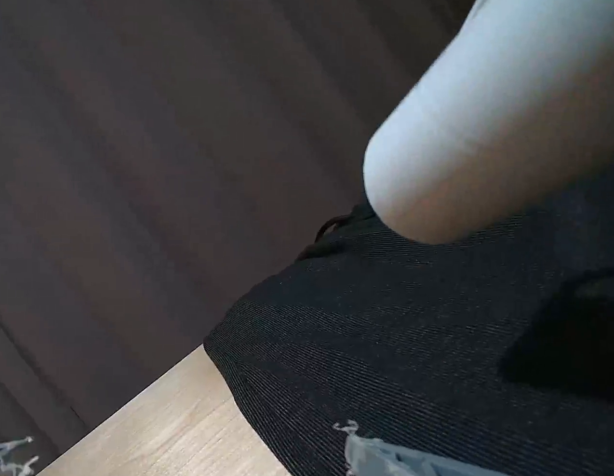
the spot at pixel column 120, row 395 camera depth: 40.2 inches.
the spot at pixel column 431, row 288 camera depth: 10.3 inches.
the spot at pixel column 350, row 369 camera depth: 8.9 inches.
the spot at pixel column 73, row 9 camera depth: 42.7 inches.
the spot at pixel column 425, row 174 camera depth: 5.1 inches.
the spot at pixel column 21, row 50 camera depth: 40.7 inches.
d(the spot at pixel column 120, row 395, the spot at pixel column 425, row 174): 42.3 inches.
